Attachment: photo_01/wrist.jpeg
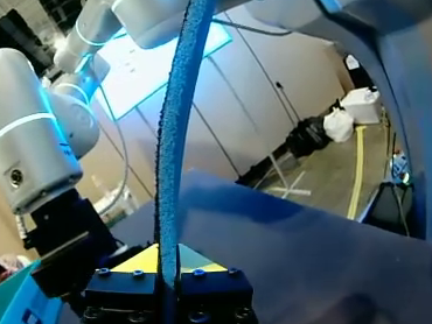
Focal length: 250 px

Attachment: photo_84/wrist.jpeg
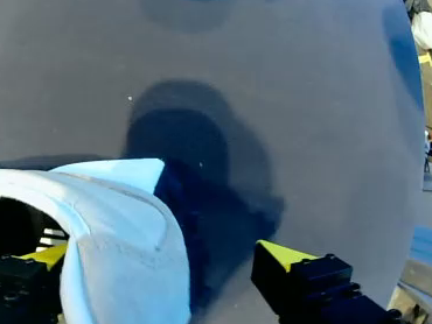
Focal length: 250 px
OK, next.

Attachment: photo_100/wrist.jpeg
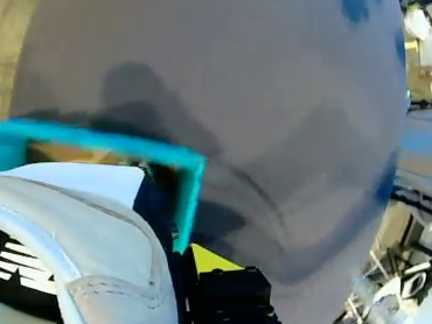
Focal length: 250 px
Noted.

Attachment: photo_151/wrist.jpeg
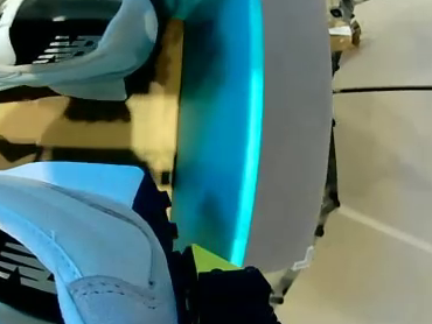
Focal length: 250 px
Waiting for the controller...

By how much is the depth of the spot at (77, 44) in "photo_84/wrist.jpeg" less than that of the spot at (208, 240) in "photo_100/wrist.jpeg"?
0.33 m
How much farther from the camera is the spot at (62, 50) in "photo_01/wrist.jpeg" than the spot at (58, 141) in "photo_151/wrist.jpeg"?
0.30 m
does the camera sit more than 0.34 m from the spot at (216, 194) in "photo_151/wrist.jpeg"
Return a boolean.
false
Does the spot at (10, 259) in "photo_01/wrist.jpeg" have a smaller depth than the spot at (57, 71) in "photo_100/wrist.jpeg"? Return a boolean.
false
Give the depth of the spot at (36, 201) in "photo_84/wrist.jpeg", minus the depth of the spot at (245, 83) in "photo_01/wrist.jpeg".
-2.24 m
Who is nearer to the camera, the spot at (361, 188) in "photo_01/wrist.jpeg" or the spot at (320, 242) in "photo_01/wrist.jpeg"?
the spot at (320, 242) in "photo_01/wrist.jpeg"
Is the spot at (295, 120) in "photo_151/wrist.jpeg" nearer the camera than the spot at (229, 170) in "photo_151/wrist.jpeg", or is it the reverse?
the spot at (229, 170) in "photo_151/wrist.jpeg"
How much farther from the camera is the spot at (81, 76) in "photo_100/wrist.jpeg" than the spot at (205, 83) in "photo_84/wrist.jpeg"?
0.20 m
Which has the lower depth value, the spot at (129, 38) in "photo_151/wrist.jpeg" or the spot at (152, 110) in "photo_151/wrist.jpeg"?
the spot at (129, 38) in "photo_151/wrist.jpeg"
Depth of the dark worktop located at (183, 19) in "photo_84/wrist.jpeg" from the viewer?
0.16 m
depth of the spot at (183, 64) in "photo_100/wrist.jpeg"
0.40 m
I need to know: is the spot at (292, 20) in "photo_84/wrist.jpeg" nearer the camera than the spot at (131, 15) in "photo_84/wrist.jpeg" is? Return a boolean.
false
